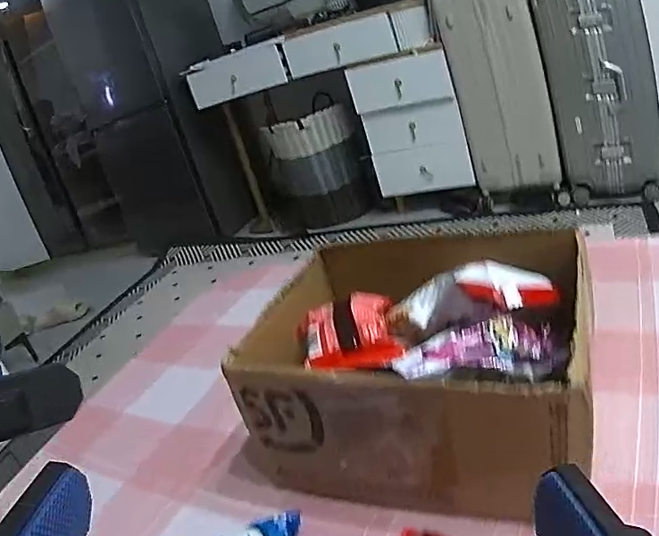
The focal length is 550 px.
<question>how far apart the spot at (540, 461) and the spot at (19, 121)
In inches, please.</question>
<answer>122</answer>
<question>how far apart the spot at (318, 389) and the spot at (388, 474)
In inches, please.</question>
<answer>3</answer>
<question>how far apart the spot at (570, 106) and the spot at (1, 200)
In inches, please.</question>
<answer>121</answer>
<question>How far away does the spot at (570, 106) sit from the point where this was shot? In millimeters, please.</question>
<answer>1606</answer>
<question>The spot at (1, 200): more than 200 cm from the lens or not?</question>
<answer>Yes.</answer>
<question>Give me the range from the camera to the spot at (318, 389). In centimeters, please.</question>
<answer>28</answer>
